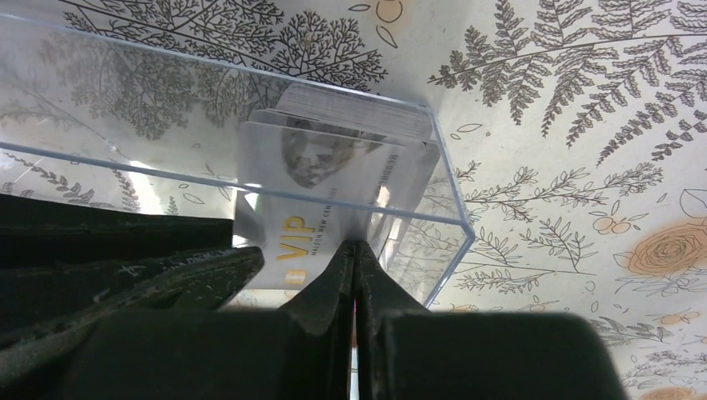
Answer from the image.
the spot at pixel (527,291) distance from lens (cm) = 21
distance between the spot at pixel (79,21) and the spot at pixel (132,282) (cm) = 9
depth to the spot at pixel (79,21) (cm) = 12
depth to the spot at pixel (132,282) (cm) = 9
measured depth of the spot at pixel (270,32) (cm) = 12
